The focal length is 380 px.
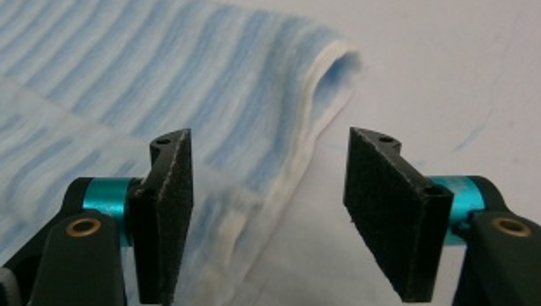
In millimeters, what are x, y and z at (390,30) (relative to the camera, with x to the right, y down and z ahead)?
(55, -57, 179)

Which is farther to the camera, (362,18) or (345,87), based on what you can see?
(362,18)

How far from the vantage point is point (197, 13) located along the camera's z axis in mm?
195

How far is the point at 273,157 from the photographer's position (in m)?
0.147

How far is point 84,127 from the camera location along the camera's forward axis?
156 millimetres

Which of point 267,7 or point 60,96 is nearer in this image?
point 60,96

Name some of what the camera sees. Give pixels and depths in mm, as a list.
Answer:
- towel (79, 68): 185 mm

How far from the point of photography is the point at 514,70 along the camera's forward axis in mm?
160

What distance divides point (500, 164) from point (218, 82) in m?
0.113

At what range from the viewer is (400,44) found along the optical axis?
0.174m

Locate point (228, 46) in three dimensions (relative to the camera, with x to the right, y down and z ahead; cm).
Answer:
(-2.0, -5.2, 18.0)

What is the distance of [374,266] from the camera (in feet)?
0.407

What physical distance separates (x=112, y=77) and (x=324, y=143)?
108 millimetres

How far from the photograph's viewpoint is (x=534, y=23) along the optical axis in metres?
0.173

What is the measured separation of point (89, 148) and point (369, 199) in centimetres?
10.8

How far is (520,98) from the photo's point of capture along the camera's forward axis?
0.153 meters

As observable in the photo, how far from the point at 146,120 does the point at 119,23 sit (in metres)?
0.076
